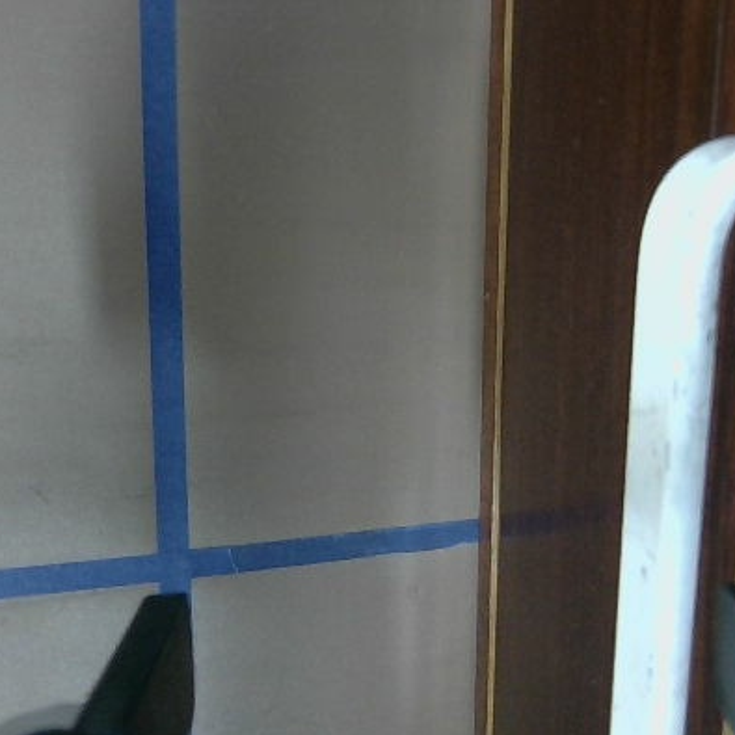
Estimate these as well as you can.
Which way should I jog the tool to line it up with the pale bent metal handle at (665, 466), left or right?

right

